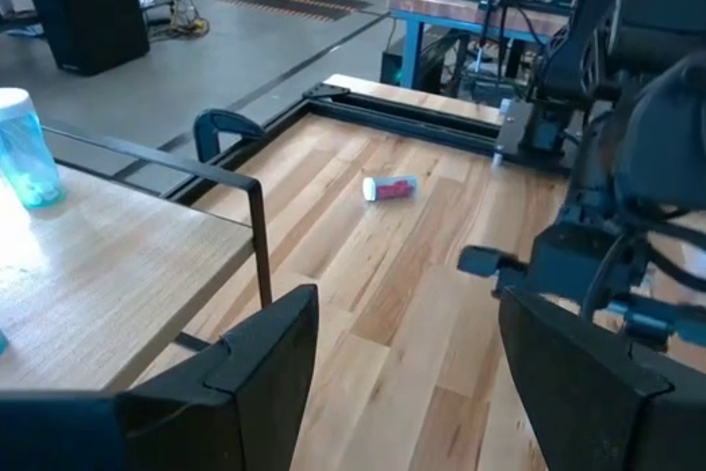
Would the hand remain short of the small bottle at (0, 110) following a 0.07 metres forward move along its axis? Yes
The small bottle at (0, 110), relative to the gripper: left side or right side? The answer is left.
